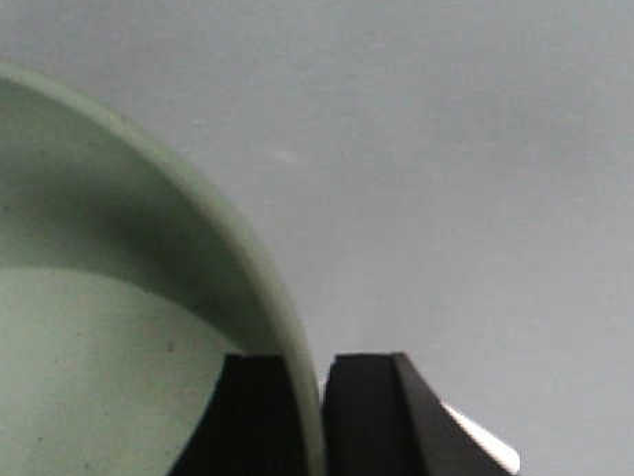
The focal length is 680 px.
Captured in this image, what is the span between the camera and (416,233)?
0.21 meters

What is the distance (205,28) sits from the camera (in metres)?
0.22

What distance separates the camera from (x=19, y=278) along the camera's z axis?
15.7 centimetres

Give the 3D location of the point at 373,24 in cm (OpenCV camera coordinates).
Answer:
(1.8, -6.7, 21.2)

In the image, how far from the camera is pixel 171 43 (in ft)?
0.71

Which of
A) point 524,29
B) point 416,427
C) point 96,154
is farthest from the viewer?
point 524,29

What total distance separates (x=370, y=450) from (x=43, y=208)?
10.1cm

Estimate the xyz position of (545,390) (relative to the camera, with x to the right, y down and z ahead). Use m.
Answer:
(0.071, 0.047, 0.215)

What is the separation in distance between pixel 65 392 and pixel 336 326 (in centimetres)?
9.0

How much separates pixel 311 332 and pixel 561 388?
0.08m

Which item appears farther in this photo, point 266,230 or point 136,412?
point 266,230

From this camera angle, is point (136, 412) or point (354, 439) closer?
point (354, 439)

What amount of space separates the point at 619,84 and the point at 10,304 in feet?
0.59

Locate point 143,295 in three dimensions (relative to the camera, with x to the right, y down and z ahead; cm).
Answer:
(-4.1, 1.3, 15.9)

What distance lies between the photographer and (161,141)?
0.720 ft

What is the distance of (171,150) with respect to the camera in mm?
219

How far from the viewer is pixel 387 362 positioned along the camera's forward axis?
0.11 m

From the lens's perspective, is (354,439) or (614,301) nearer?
(354,439)

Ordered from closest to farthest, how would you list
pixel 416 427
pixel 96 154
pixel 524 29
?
pixel 416 427 → pixel 96 154 → pixel 524 29

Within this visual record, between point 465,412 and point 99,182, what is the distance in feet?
0.44

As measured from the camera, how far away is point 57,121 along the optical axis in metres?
0.14

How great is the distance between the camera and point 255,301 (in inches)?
8.60

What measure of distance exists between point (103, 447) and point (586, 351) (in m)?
0.14
